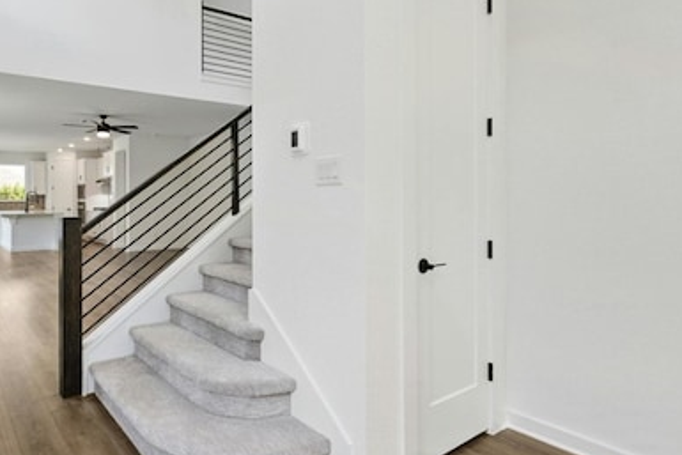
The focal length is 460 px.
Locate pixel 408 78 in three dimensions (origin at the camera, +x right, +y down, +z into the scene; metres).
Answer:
(0.28, -0.66, 2.03)

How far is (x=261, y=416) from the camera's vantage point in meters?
2.20

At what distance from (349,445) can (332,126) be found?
1.35m

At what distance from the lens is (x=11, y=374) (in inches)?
114

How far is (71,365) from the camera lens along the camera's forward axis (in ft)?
8.73

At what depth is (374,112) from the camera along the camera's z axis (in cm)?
190

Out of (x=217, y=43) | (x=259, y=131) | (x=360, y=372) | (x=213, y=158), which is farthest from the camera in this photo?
(x=213, y=158)

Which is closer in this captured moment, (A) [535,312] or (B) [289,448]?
(B) [289,448]

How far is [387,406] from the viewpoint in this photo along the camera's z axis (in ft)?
6.62

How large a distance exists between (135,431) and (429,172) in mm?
1894

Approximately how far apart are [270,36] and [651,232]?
6.63 feet

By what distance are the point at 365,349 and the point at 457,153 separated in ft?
3.60

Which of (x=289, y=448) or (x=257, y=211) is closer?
(x=289, y=448)

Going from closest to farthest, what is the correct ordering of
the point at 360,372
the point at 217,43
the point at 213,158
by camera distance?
1. the point at 360,372
2. the point at 217,43
3. the point at 213,158

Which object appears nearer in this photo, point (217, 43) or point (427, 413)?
point (427, 413)

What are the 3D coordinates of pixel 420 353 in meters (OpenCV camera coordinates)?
(0.34, 0.57, 2.20)

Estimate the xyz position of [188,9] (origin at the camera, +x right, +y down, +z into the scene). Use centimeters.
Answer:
(-186, -264, 513)

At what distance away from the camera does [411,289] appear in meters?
2.10

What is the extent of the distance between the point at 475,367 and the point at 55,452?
7.05ft

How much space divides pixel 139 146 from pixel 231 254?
6143 millimetres

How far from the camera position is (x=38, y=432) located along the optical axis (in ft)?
7.38

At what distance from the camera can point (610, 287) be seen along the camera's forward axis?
2.39 m

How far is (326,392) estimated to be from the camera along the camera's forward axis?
2.09 metres
